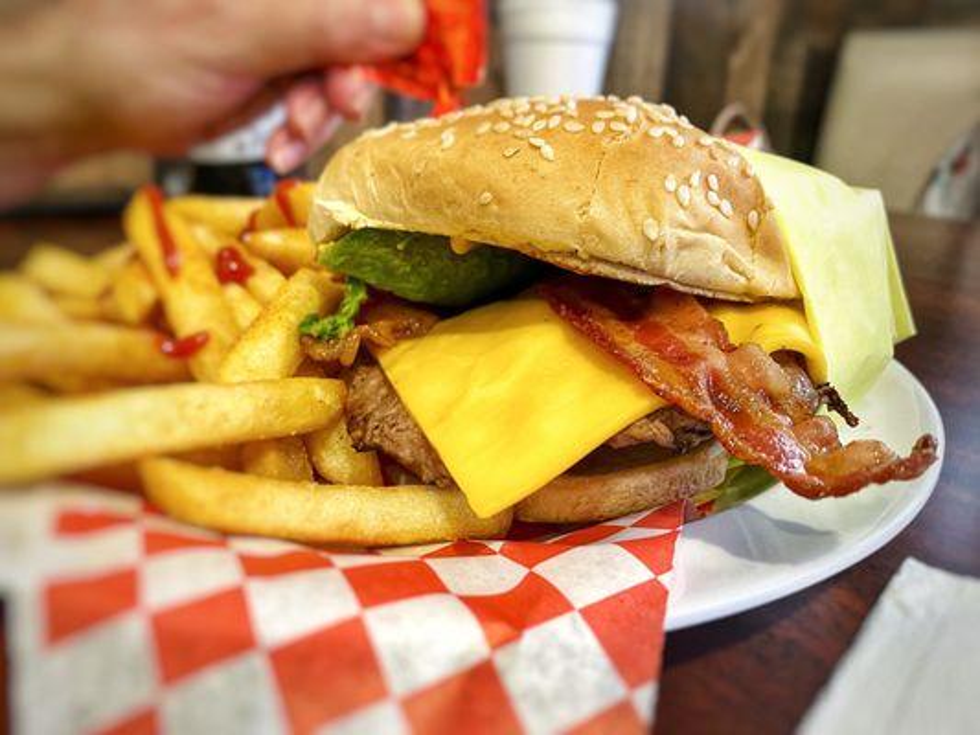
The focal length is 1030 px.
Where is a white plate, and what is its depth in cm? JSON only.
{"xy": [800, 524], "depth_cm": 23.4}
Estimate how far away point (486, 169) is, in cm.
25.6
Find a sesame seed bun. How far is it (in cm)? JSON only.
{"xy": [569, 193], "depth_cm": 24.6}
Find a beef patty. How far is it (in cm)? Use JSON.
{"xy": [421, 458], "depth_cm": 24.6}
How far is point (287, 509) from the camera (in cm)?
20.9
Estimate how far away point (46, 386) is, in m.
0.150
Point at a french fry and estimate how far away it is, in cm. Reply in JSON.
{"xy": [313, 508], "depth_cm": 21.4}
